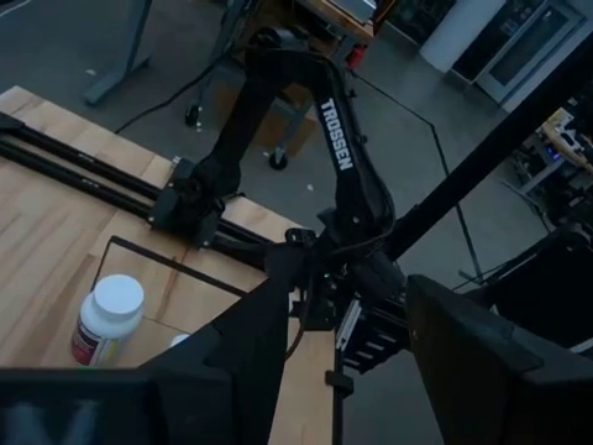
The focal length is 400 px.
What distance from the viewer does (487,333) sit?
0.070m

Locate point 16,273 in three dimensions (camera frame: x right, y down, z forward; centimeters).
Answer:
(-40.0, 7.4, 58.8)

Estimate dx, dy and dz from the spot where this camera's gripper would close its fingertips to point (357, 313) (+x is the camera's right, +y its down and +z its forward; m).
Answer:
(0.110, 0.166, 0.704)

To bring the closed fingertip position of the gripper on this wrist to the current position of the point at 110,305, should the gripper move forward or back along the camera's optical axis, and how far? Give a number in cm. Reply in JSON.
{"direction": "forward", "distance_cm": 33.0}

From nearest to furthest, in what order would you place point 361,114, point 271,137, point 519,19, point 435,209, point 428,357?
1. point 428,357
2. point 435,209
3. point 271,137
4. point 361,114
5. point 519,19

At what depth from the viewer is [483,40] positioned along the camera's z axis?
5.865m

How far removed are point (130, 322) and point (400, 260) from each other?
258.6 centimetres

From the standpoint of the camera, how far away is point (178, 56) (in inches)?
119.83

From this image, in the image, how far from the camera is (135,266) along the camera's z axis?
0.692 metres

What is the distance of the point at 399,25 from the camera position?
5.922m

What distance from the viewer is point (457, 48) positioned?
5731 millimetres

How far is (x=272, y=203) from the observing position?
100.70 inches

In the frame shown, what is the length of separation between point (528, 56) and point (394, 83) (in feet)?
7.179

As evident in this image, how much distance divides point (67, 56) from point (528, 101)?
259.4cm

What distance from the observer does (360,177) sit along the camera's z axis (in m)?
0.518

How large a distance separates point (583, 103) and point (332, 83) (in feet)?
20.839

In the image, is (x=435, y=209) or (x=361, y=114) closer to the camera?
(x=435, y=209)

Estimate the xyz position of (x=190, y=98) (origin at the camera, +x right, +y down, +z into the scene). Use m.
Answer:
(-0.711, -0.840, 2.747)

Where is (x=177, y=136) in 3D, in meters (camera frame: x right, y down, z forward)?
(-0.708, -0.512, 2.428)

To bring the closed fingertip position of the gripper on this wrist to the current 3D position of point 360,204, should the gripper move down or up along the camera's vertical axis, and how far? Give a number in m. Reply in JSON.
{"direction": "up", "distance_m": 0.044}

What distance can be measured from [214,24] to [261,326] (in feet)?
13.666

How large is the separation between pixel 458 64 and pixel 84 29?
5.399 metres

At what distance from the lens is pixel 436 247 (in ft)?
10.566

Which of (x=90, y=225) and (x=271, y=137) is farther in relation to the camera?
(x=271, y=137)

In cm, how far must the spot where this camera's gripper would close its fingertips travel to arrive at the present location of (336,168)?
43.4

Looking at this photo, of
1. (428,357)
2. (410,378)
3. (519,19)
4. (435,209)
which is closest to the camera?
(428,357)

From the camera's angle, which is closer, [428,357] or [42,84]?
[428,357]
